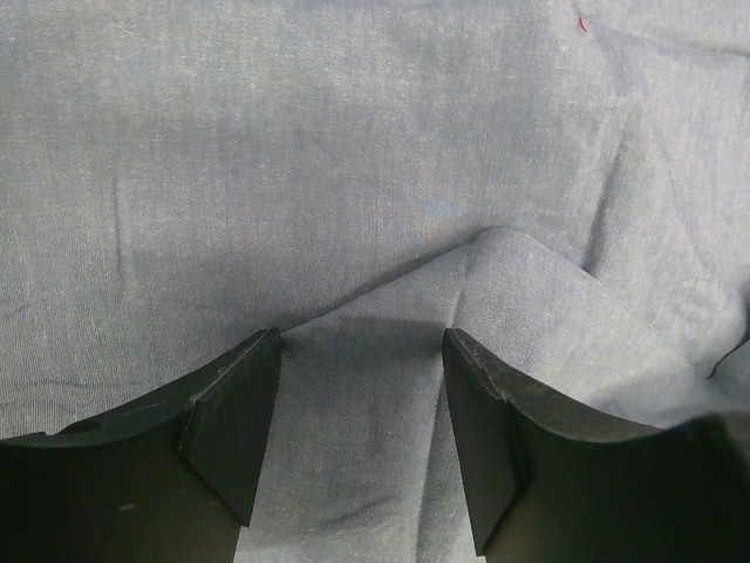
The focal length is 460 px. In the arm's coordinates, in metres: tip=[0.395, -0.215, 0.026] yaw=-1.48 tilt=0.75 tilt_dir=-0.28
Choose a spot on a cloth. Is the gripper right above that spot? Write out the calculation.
Cloth: at (355, 176)
Where the gripper would land: (360, 338)
Gap right in the image ≈ 0.002 m
Gap up in the image ≈ 0.052 m
Image right, in the arm's axes = (cos(yaw), sin(yaw)) = (cos(-1.48), sin(-1.48)) = (0.091, -0.996)
Image up, in the arm's axes = (-sin(yaw), cos(yaw)) = (0.996, 0.091)
Move = gap right × image right + gap up × image up = 0.002 × (0.091, -0.996) + 0.052 × (0.996, 0.091) = (0.052, 0.003) m
Target = tip + move = (0.395, -0.215) + (0.052, 0.003) = (0.447, -0.212) m
Distance to move = √(0.052² + 0.003²) = 0.052 m
Lined up (within 0.02 m)? 0.052 ≥ 0.02, so no
